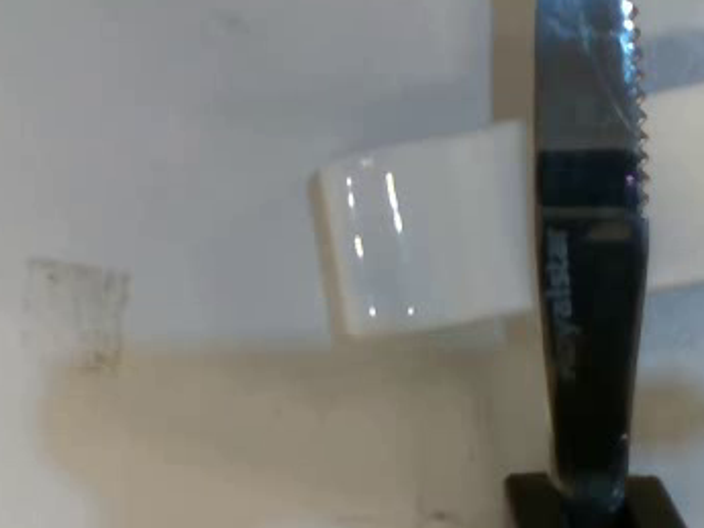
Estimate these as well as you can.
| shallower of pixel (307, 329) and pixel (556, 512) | Pixel (556, 512). |
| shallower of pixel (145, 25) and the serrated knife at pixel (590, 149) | The serrated knife at pixel (590, 149). |
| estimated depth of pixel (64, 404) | 0.225 m. |
